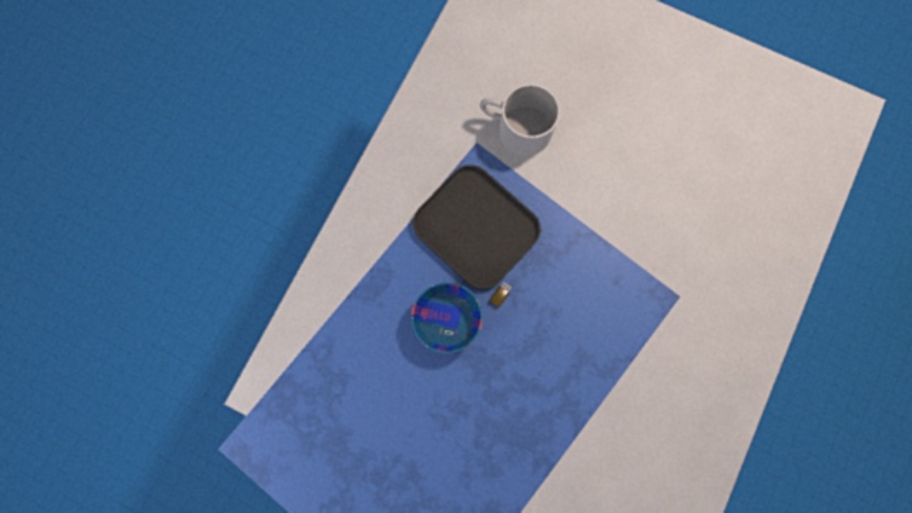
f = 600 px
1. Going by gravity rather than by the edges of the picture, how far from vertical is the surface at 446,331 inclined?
90°
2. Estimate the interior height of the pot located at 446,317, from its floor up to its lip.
36 mm
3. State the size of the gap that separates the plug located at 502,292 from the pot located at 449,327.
25 mm
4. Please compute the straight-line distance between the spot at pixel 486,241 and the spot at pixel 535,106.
233 mm
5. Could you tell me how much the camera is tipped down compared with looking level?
79°
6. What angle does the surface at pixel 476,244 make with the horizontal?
0°
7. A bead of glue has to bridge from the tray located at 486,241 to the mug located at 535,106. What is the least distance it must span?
54 mm
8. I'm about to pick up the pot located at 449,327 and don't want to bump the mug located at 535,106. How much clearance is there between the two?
233 mm
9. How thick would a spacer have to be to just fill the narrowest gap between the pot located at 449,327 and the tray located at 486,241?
16 mm
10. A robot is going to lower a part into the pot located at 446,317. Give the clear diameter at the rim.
98 mm
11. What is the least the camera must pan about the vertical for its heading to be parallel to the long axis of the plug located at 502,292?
37°
